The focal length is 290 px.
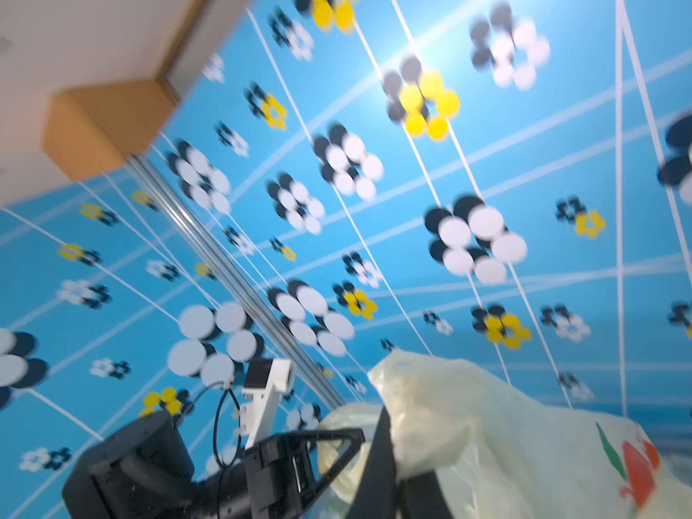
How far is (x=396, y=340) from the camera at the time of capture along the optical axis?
0.712 meters

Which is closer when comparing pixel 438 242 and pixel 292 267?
pixel 438 242

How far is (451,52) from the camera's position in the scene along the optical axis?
35.1 centimetres

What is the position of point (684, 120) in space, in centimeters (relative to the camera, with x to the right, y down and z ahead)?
(37.4, -14.5, 25.8)

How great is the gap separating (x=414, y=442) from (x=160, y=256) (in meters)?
0.847

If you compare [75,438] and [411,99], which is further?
[75,438]

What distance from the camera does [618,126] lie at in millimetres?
292

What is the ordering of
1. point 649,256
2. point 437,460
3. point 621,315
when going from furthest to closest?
point 621,315, point 649,256, point 437,460

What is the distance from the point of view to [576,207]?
35.9 cm

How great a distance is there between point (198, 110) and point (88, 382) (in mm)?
543

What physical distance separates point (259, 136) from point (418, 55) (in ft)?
1.099

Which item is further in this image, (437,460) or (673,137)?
(673,137)

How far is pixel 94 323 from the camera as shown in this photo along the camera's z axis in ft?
2.247

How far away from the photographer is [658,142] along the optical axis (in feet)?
0.911

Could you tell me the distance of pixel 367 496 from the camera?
0.197ft

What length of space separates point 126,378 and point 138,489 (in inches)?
20.46

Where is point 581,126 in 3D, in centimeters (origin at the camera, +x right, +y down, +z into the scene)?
(29.2, -15.5, 31.3)

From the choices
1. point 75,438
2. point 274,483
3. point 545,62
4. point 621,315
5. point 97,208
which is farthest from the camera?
point 97,208

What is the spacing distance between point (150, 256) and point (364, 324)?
1.738 feet

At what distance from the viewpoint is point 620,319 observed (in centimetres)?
40.3

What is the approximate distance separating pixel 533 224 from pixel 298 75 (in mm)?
434

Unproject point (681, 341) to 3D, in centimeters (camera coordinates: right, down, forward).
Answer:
(51.9, 12.2, 37.0)

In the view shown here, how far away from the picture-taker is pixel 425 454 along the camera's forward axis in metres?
0.067
